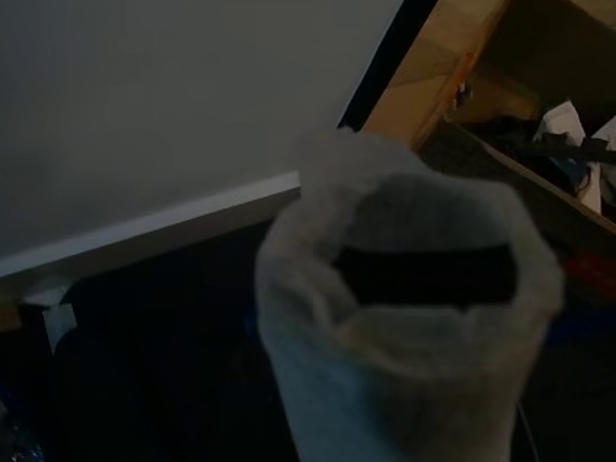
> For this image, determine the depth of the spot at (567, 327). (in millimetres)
487 millimetres
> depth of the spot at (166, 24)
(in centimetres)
34.4 centimetres
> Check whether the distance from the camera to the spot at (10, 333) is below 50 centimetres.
no
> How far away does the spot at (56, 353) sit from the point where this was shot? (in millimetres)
599 millimetres
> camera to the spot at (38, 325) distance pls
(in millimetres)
613 millimetres
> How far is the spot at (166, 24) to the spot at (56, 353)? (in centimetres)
38.7 centimetres
